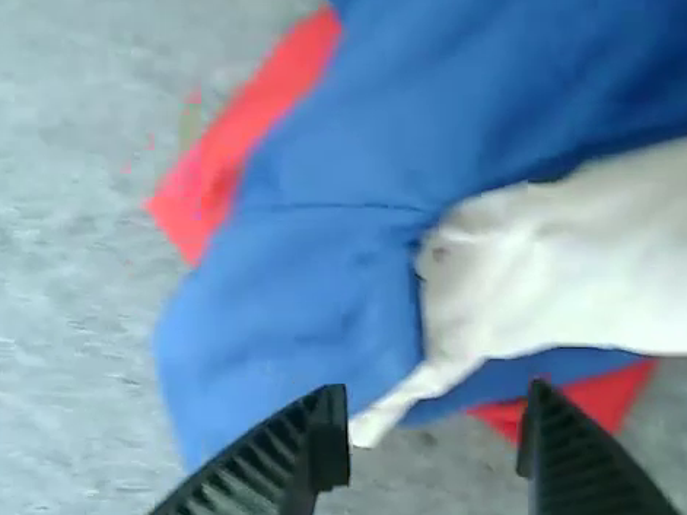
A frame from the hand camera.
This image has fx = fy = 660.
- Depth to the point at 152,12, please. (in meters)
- It's about 0.298 meters away.
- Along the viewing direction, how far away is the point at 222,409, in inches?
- The point at 222,409 sits about 9.0 inches away.
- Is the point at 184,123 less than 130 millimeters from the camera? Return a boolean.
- false
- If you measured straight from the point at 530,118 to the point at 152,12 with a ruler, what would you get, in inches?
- It's about 7.6 inches.
